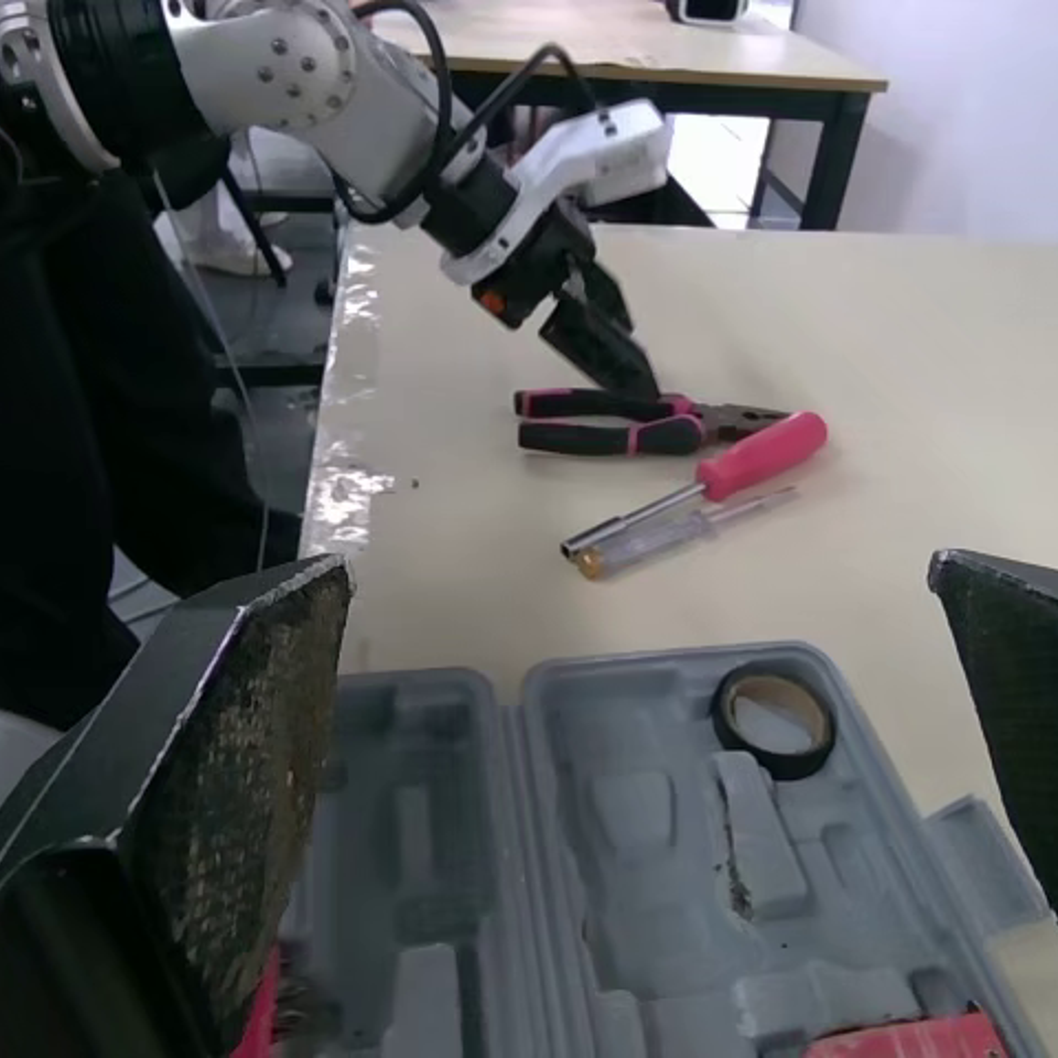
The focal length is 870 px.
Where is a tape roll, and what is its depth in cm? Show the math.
Location: (772, 684)
Opposite edges: (721, 683), (829, 750)
Apparent span = sqrt((829 - 721)**2 + (750 - 683)**2) = 127 px
True span ~ 4.4 cm
Distance = focal length * true span / apparent span = 870 * 4.4 / 127 = 30.1 cm
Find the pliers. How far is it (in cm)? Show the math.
Location: (675, 424)
Opposite edges: (523, 422), (776, 422)
Apparent span = 776 - 523 = 253 px
True span ~ 13.7 cm
Distance = focal length * true span / apparent span = 870 * 13.7 / 253 = 47.1 cm
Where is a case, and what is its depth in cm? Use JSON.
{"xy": [556, 876], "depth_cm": 26.2}
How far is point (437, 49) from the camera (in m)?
0.365
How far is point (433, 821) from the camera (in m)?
0.274
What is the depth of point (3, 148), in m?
0.304
